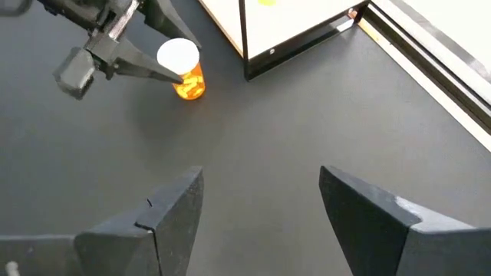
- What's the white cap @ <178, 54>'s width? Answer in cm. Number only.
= 4.6
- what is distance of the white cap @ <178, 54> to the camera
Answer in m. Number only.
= 0.282
